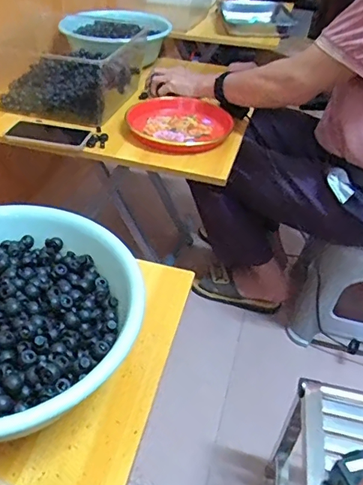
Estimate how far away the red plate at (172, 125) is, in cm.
96.9
